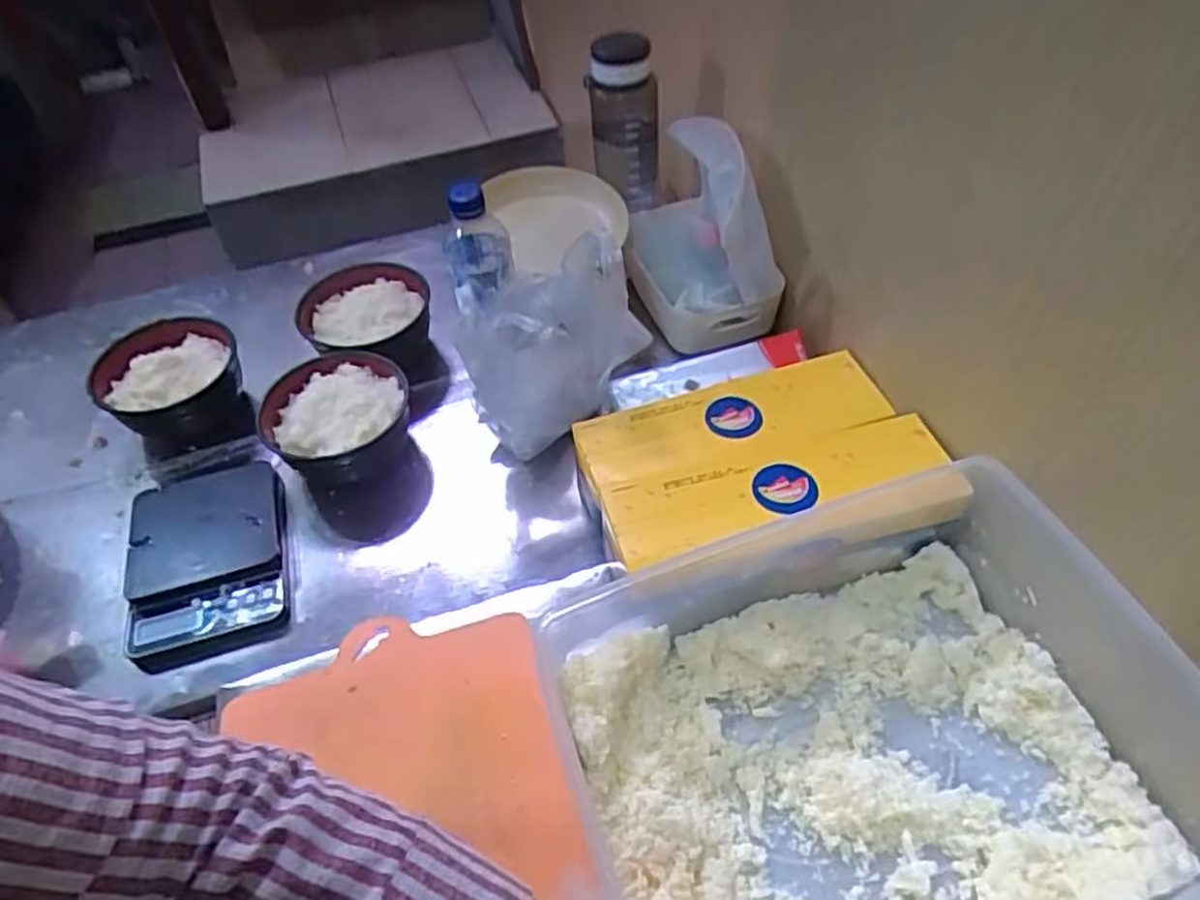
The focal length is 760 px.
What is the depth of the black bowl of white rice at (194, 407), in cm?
79.6
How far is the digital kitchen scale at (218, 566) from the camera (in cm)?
69.3
